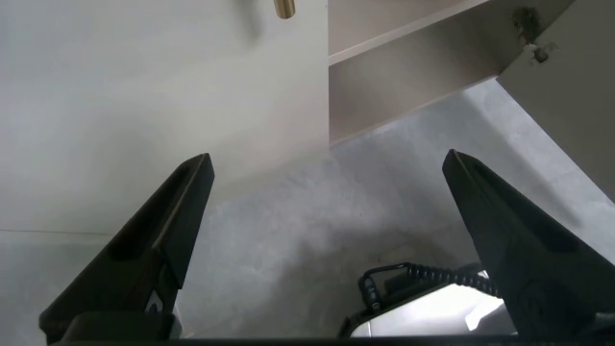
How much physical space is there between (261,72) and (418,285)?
0.374 m

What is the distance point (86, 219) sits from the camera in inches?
17.11

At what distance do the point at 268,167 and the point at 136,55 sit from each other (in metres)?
0.389

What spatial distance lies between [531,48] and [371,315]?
534 millimetres

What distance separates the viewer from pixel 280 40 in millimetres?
246

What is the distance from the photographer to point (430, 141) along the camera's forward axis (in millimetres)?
746

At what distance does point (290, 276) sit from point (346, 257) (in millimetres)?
131

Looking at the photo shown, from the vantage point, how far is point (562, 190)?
70.2cm

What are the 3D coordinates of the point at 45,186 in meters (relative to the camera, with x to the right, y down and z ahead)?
(-0.254, 0.010, 0.303)

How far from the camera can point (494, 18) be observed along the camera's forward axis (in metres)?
0.612

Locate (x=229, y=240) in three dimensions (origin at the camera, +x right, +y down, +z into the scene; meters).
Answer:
(-0.174, 0.144, 0.705)

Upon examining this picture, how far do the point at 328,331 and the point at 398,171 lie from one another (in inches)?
15.23

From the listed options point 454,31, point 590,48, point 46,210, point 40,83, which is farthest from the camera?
point 454,31

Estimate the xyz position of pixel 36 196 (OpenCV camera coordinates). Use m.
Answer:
(-0.272, 0.020, 0.314)

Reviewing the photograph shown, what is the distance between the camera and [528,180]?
71.6 cm

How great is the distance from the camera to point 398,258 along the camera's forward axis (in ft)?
2.293

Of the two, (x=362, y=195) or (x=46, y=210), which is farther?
(x=362, y=195)

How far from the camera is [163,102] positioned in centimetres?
25.8

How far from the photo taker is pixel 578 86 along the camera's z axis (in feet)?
1.691

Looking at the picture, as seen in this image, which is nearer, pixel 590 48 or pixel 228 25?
pixel 228 25

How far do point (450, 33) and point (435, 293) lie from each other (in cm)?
53.6

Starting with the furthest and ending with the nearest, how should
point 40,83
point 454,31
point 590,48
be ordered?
1. point 454,31
2. point 590,48
3. point 40,83

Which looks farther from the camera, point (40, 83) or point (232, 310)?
point (232, 310)
